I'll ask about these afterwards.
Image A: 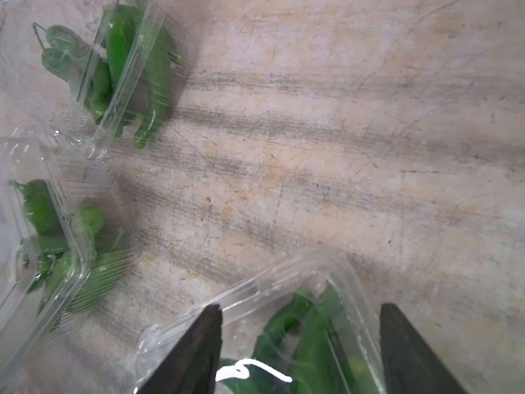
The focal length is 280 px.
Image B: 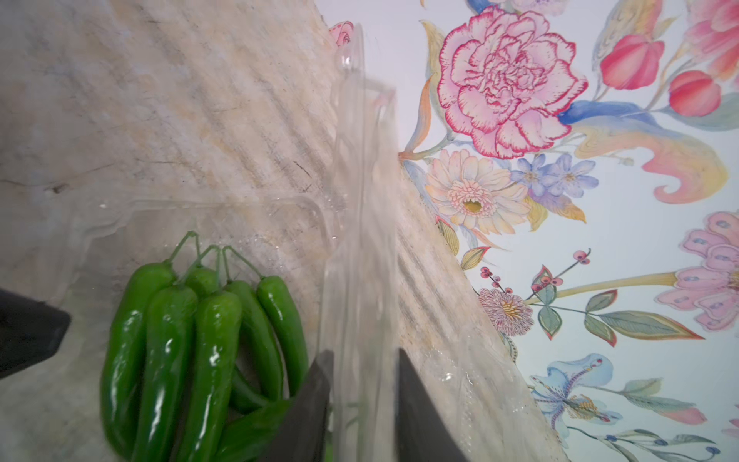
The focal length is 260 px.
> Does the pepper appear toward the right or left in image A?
left
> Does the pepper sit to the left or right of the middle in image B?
left
